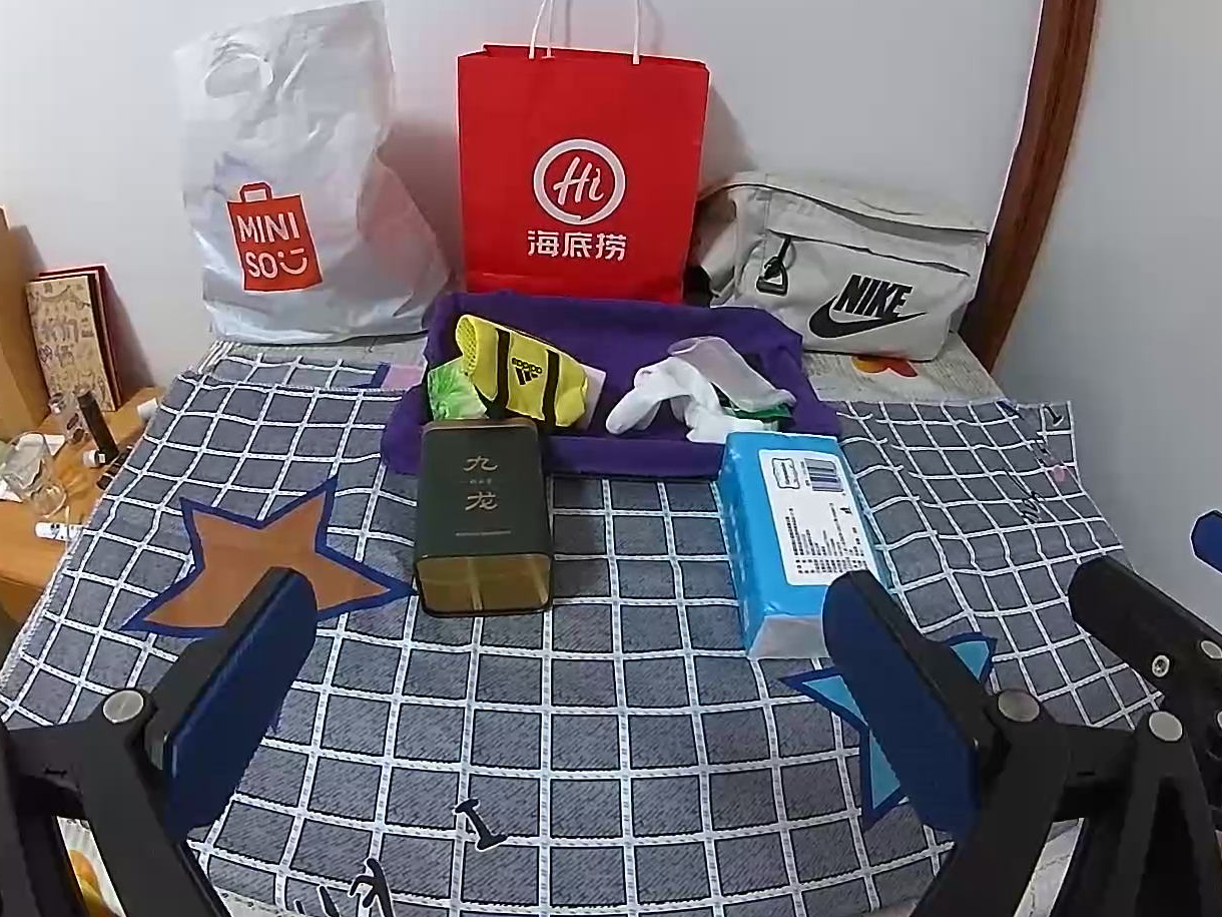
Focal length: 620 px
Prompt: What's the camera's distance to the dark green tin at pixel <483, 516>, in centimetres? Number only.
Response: 35.0

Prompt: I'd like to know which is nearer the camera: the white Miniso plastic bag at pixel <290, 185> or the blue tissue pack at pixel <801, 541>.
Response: blue tissue pack

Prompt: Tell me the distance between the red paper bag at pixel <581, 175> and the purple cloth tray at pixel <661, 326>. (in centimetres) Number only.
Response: 17.2

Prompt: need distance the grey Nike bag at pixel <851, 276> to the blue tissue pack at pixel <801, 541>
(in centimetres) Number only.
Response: 35.2

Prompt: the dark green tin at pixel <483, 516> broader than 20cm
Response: no

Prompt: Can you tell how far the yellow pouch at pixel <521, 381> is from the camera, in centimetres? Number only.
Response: 44.4

